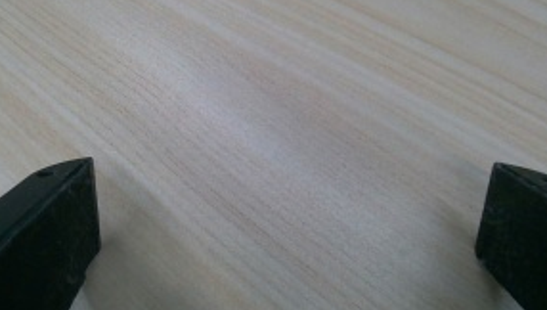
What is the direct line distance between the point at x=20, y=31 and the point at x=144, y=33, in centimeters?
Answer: approximately 3.9 cm
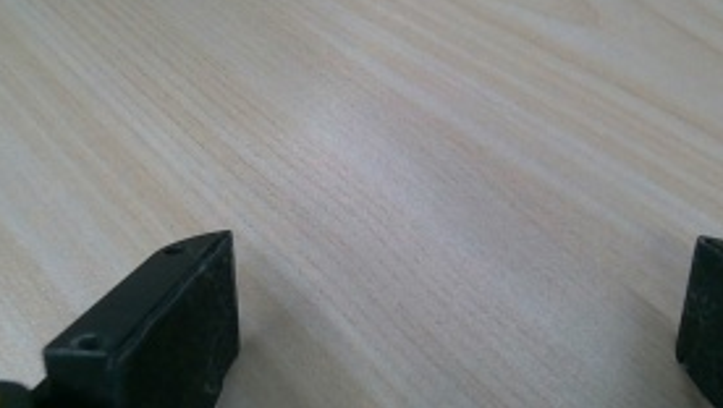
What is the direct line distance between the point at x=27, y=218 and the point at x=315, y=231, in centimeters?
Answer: approximately 6.0 cm
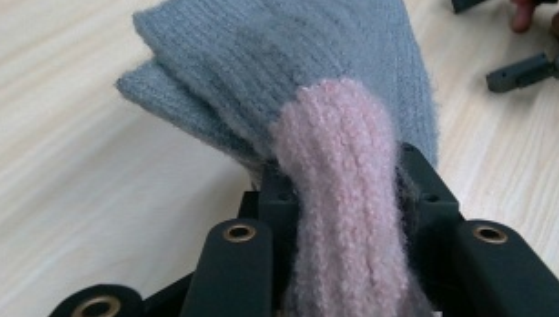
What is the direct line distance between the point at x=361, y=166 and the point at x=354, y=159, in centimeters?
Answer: approximately 0.2 cm
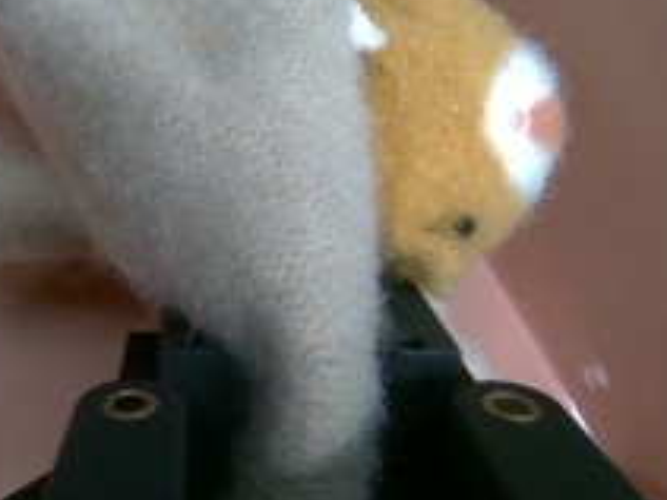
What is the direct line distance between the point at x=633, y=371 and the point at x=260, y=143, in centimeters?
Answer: approximately 12.3 cm
